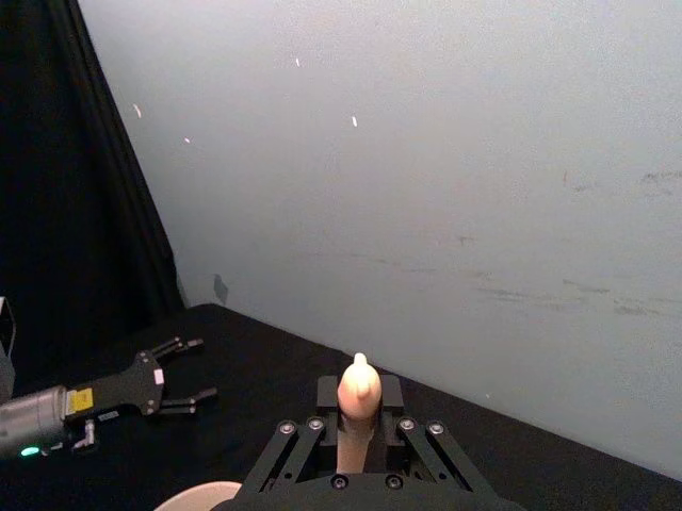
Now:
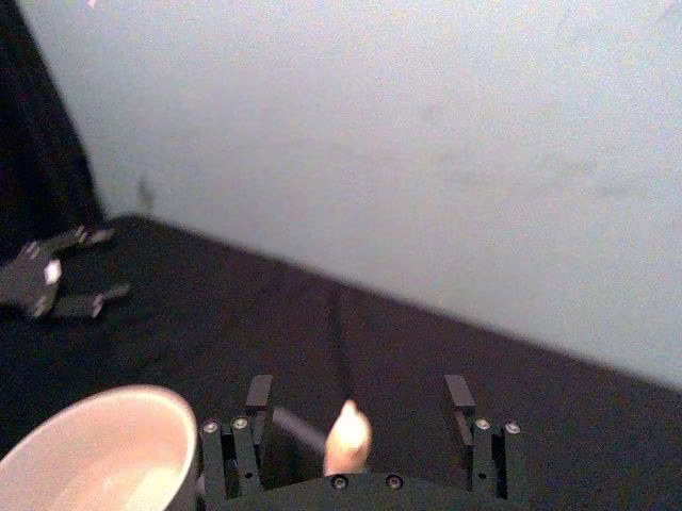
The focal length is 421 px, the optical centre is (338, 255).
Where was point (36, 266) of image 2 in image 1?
[148, 372]
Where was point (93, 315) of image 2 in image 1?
[189, 413]
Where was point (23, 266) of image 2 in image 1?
[138, 370]
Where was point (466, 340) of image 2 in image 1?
[507, 436]
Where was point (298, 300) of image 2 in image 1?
hidden
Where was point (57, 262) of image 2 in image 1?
[161, 366]
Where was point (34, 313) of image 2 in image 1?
[146, 412]
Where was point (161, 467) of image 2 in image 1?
out of view
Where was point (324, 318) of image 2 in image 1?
hidden
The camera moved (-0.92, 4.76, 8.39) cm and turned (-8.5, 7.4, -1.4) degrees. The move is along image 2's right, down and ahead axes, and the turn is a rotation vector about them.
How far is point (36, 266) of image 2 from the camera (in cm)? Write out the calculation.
In image 1: (148, 372)
Lens distortion: small
With the camera's turn undone = (148, 372) rotated by (8.5, -7.4, 1.4) degrees = (83, 307)
Disparity in x = 83 − 36 = 47 px
Pixels from centre = 83 − 338 = -255 px
Depth = (focal length × move right − pixels from centre × move ahead) ÷ disparity = (421 × (-0.92) − (-255) × 8.39) ÷ 47 = (-387.32 − (-2139.45)) ÷ 47 = 1752.13 ÷ 47 = 37.3 cm
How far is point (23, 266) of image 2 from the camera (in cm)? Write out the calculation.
In image 1: (138, 370)
Lens distortion: small
With the camera's turn undone = (138, 370) rotated by (8.5, -7.4, 1.4) degrees = (72, 305)
Disparity in x = 72 − 23 = 49 px
Pixels from centre = 72 − 338 = -266 px
Depth = (focal length × move right − pixels from centre × move ahead) ÷ disparity = (421 × (-0.92) − (-266) × 8.39) ÷ 49 = (-387.32 − (-2231.74)) ÷ 49 = 1844.42 ÷ 49 = 37.6 cm
